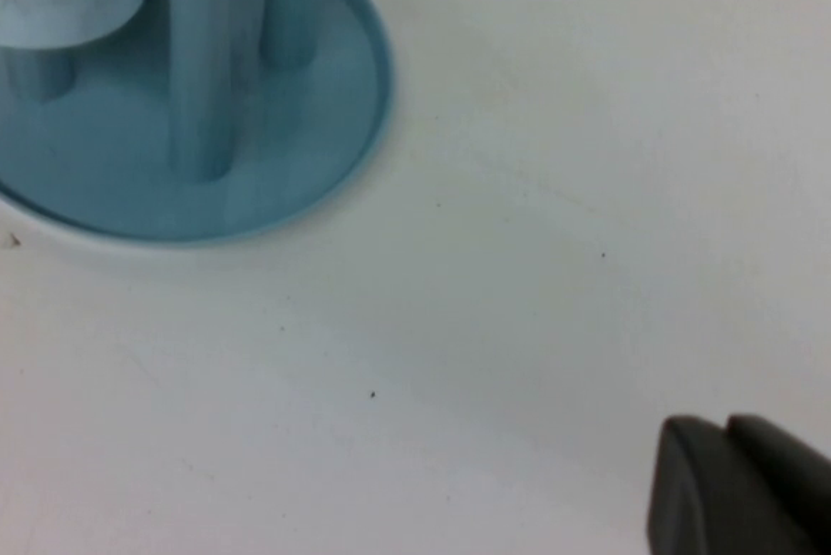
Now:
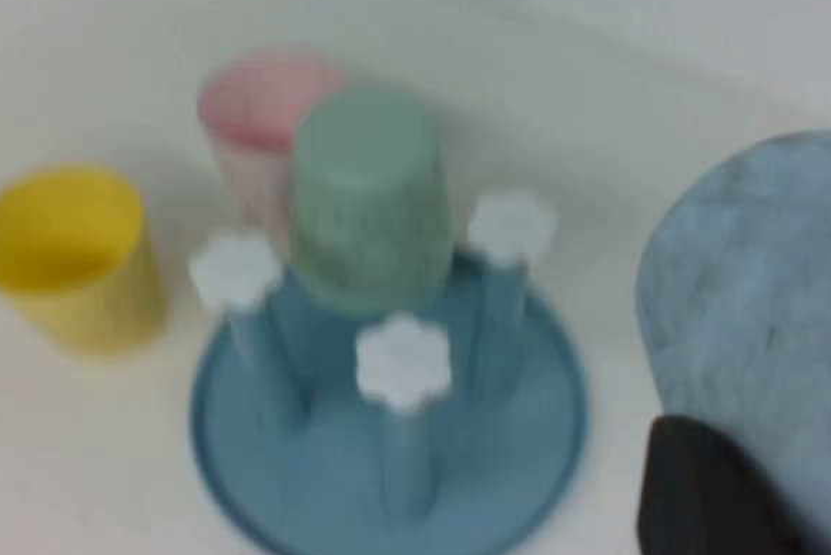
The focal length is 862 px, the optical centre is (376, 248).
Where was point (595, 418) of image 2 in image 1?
[399, 83]
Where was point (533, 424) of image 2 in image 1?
[337, 86]
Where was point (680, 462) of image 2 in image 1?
on the gripper
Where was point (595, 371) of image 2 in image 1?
[396, 42]
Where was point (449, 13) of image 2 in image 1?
out of view
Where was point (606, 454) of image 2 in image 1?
[413, 114]
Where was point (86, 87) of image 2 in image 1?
out of view
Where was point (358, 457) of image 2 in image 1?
[139, 120]
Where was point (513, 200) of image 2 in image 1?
out of view
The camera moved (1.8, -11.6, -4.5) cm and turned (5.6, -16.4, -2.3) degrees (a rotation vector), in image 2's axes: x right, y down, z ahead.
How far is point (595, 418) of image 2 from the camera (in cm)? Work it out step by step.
In image 1: (399, 83)
Lens distortion: small
With the camera's turn undone = (399, 83) rotated by (-5.6, 16.4, 2.3) degrees = (658, 170)
Parallax in y = 170 − 418 = -248 px
Pixels from centre = 170 − 248 = -78 px
Depth = (focal length × move down − pixels from centre × move ahead) ÷ parallax = (862 × (-11.6) − (-78) × (-4.5)) ÷ (-248) = (-9999.2 − 351) ÷ (-248) = -10350.2 ÷ (-248) = 41.7 cm
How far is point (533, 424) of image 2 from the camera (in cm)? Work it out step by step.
In image 1: (337, 86)
Lens distortion: small
With the camera's turn undone = (337, 86) rotated by (-5.6, 16.4, 2.3) degrees = (592, 173)
Parallax in y = 173 − 424 = -251 px
Pixels from centre = 173 − 248 = -75 px
Depth = (focal length × move down − pixels from centre × move ahead) ÷ parallax = (862 × (-11.6) − (-75) × (-4.5)) ÷ (-251) = (-9999.2 − 337.5) ÷ (-251) = -10336.7 ÷ (-251) = 41.2 cm
